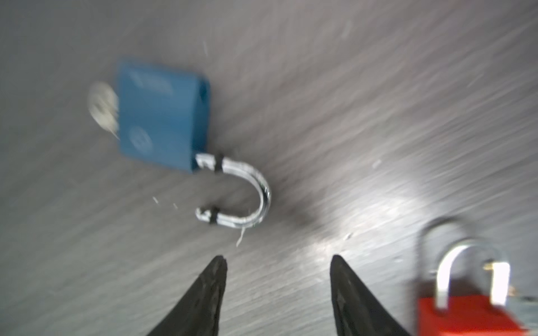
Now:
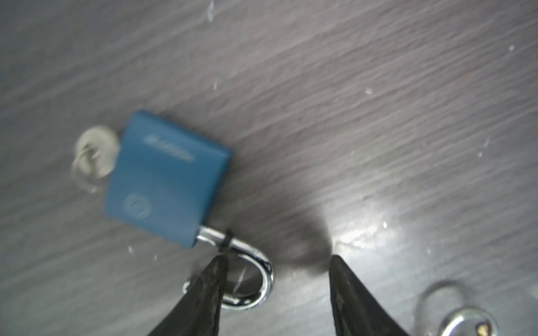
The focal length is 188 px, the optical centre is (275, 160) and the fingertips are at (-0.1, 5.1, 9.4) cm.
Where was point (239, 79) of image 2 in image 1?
[225, 39]
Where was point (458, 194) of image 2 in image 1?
[451, 126]
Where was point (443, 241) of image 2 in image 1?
[440, 176]
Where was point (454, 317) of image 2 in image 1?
[454, 247]
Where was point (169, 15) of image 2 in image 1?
out of view
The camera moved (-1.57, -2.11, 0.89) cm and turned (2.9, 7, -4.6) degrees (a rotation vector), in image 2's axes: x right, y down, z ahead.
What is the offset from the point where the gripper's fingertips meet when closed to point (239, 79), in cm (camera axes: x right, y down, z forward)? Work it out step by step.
In image 1: (225, 39)
Lens distortion: small, but non-square pixels can throw off triangulation
Depth ≈ 8.4 cm
Right of the camera ≈ -1.6 cm
Down from the camera ≈ -3.4 cm
Offset = (right, down, depth) − fingertips = (-1.6, -3.4, 8.4) − (-0.1, 5.1, 9.4) = (-1.5, -8.5, -1.0) cm
Between the fingers? no
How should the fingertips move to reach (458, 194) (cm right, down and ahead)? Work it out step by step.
In image 1: (451, 126)
Lens distortion: small
Without the rotation = (451, 126) rotated by (-2.9, -7, 4.6) degrees = (413, 150)
Parallax in x = 413 − 458 = -45 px
Pixels from centre = 413 − 275 = 138 px
Depth = (focal length × move right − pixels from centre × move ahead) ÷ parallax = (188 × (-1.57) − 138 × 0.89) ÷ (-45) = (-295.16 − 122.82) ÷ (-45) = -417.98 ÷ (-45) = 9.3 cm
Right of the camera = (x − centre x) × depth ÷ focal length = (458 − 275) × 9.3 ÷ 188 = 9.1 cm
Down from the camera = (y − centre y) × depth ÷ focal length = (194 − 160) × 9.3 ÷ 188 = 1.7 cm
Offset = (right, down, depth) − fingertips = (9.1, 1.7, 9.3) − (-0.1, 5.1, 9.4) = (9.2, -3.4, -0.1) cm
Between the fingers? no
